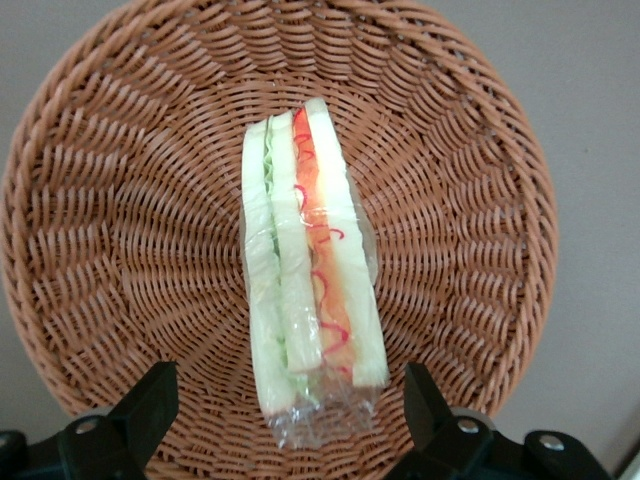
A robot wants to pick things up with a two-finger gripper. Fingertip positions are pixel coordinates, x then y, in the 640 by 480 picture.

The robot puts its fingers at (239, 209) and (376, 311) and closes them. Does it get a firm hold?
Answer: No

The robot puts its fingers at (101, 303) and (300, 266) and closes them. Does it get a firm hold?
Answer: No

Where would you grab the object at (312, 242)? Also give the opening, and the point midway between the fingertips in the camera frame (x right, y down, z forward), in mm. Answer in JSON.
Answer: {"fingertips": [[223, 283], [398, 238]], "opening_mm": 76, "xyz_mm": [-6, 7, 161]}

